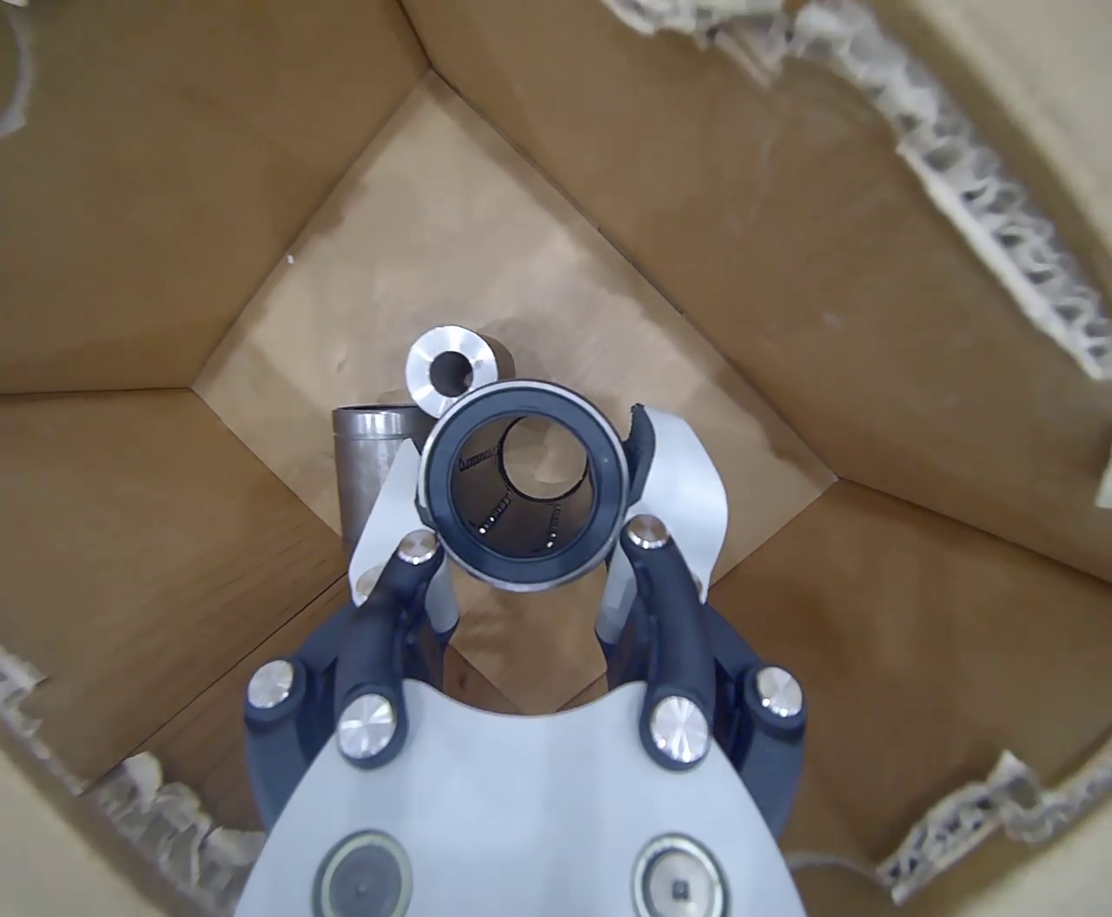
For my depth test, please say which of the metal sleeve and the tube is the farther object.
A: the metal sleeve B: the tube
B
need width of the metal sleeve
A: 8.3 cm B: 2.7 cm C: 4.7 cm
C
